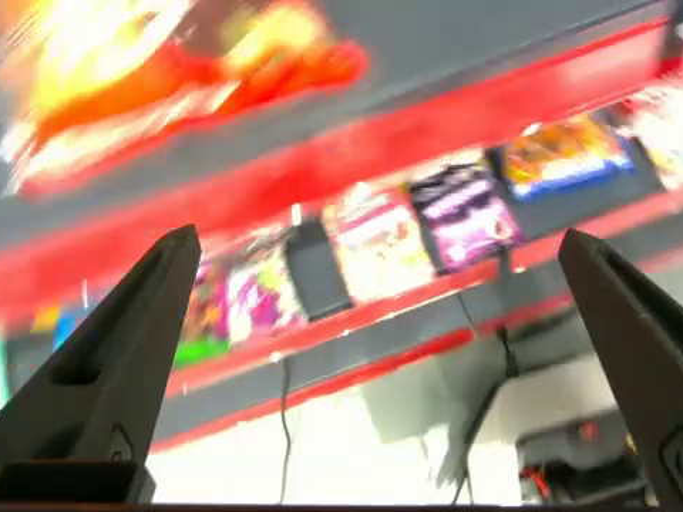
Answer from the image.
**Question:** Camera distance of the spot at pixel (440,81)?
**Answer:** The estimated depth of the spot at pixel (440,81) from the camera is 0.237 meters.

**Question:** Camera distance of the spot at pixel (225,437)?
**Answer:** The estimated depth of the spot at pixel (225,437) from the camera is 1.047 meters.

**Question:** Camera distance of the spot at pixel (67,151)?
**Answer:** The estimated depth of the spot at pixel (67,151) from the camera is 0.242 meters.

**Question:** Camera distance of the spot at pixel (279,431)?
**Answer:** The estimated depth of the spot at pixel (279,431) from the camera is 1.042 meters.

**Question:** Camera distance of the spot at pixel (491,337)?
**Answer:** The estimated depth of the spot at pixel (491,337) from the camera is 1.061 meters.

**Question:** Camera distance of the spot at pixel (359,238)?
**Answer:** The estimated depth of the spot at pixel (359,238) from the camera is 0.628 meters.

